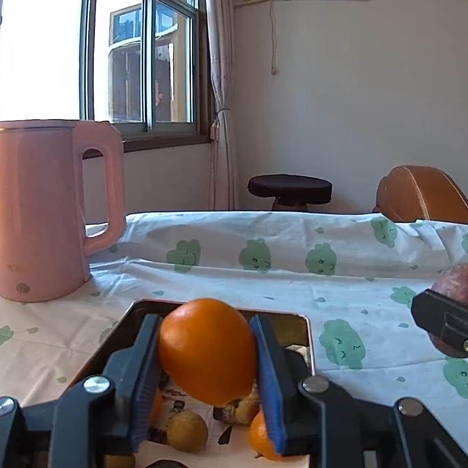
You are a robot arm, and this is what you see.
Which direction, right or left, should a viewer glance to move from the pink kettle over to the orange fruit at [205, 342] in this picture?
Right.
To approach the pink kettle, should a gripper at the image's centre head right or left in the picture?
Left.
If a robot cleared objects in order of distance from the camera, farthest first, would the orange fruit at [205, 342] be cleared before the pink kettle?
No.
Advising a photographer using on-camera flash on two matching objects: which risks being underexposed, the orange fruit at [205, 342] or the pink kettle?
The pink kettle.
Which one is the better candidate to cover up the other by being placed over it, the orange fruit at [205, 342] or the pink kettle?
The pink kettle.
